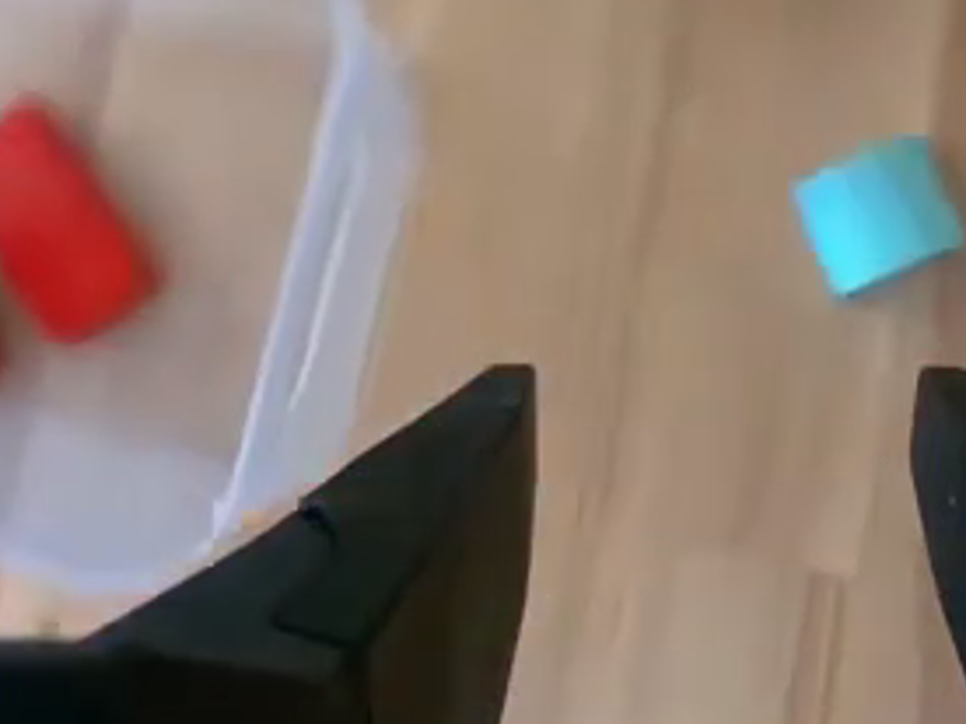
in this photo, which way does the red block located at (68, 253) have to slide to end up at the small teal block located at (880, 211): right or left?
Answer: right
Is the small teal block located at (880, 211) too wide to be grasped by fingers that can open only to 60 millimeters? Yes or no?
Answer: no
